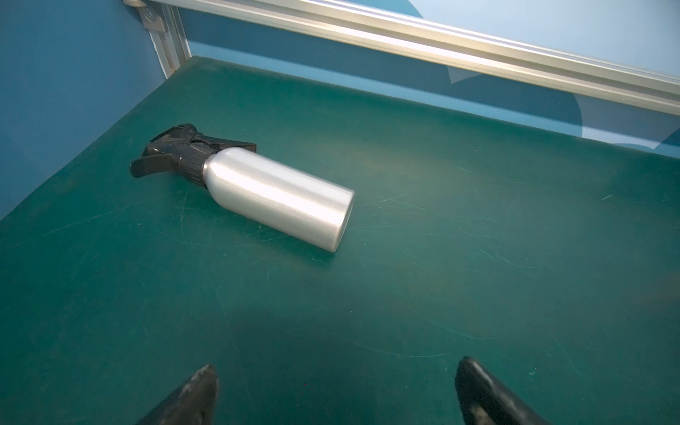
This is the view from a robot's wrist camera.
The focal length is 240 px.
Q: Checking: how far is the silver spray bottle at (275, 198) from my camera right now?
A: roughly 159 millimeters
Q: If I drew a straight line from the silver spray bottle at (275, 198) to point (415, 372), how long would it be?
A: roughly 139 millimeters
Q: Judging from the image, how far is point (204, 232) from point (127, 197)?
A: roughly 74 millimeters
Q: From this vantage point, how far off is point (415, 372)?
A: roughly 151 millimeters
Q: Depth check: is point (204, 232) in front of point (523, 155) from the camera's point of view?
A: yes
